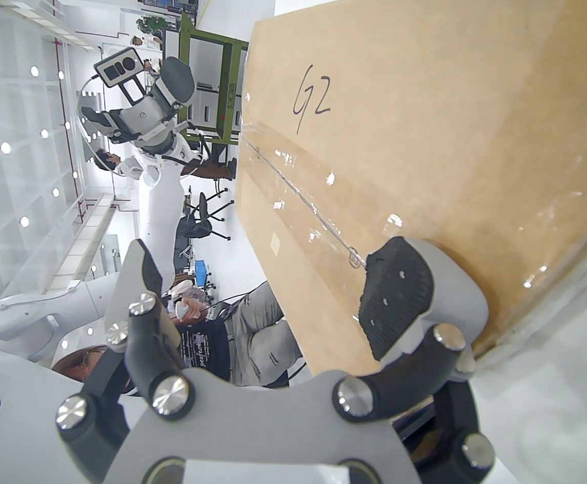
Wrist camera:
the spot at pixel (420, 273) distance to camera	81 mm
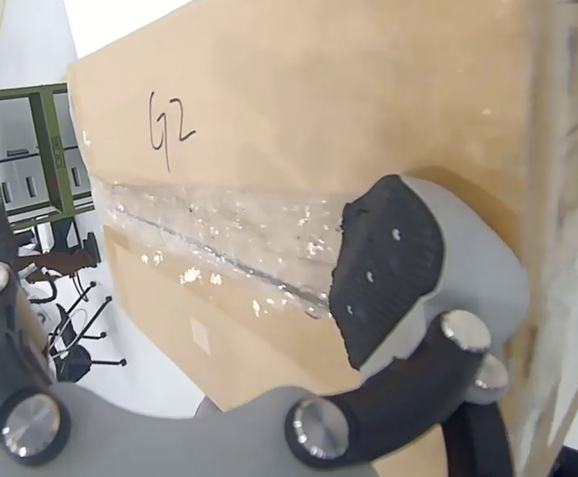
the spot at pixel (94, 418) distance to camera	60 mm
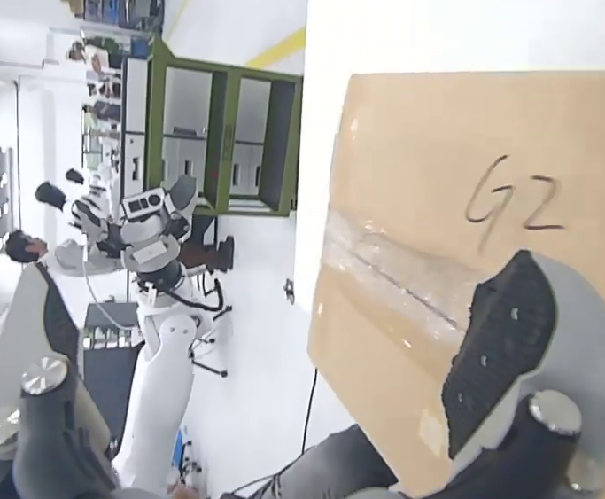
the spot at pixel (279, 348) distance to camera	2596 mm
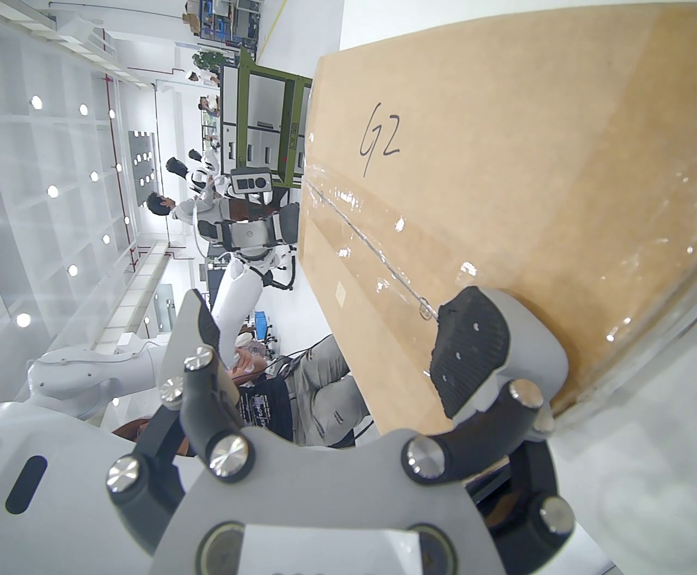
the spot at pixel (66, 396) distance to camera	416 mm
